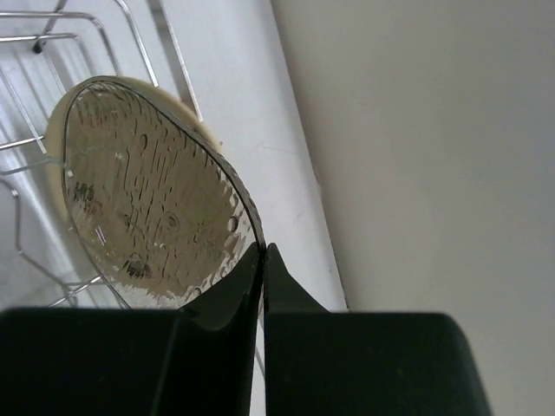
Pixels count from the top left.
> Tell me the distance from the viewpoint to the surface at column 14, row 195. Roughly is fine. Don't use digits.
Two hundred thirty-seven millimetres.
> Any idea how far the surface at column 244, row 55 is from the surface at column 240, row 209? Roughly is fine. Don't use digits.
Three hundred thirty-one millimetres.
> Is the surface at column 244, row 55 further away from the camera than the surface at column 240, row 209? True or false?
True.
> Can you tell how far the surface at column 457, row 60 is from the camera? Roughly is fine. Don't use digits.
Three hundred seventy millimetres.
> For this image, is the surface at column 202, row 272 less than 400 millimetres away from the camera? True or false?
True.
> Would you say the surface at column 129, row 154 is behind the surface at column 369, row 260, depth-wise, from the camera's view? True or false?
False.
